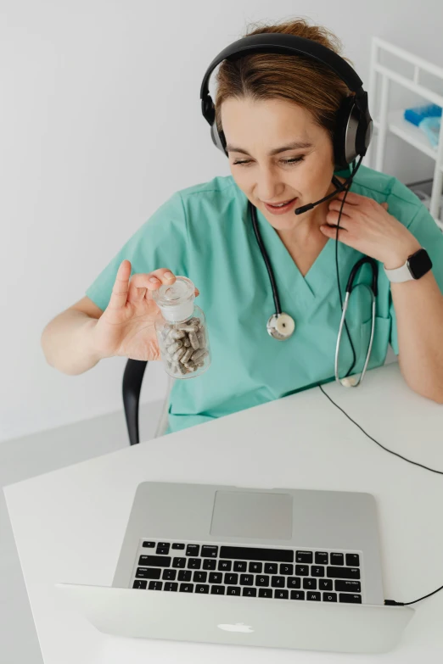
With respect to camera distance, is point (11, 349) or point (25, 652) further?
point (11, 349)

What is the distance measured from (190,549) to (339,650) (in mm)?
232

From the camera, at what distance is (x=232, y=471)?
102cm

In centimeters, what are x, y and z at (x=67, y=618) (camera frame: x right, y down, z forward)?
(-20, 37, 83)

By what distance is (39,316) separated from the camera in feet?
6.15

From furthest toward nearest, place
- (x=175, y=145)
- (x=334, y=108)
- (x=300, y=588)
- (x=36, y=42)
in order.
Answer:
(x=175, y=145) > (x=36, y=42) > (x=334, y=108) > (x=300, y=588)

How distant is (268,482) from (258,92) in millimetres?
601

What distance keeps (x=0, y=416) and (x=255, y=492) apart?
1266mm

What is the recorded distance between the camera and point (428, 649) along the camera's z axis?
0.78 metres

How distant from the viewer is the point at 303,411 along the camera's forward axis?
1130mm

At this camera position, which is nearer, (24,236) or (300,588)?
(300,588)

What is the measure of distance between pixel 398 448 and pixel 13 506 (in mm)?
619

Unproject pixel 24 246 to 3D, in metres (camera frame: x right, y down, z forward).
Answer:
(-0.54, -0.24, 1.75)

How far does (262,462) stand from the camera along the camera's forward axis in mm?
1034

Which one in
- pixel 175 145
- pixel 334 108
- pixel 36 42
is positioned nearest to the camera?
pixel 334 108

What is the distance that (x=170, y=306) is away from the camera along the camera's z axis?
879 mm

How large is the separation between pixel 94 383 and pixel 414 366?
1195mm

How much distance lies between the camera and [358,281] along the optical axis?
1.21m

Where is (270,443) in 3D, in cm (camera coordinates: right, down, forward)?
(8, 19, 107)

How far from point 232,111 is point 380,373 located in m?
0.56

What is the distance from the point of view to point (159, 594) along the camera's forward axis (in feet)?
2.40

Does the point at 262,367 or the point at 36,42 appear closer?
the point at 262,367

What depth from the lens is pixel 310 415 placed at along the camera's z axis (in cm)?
112
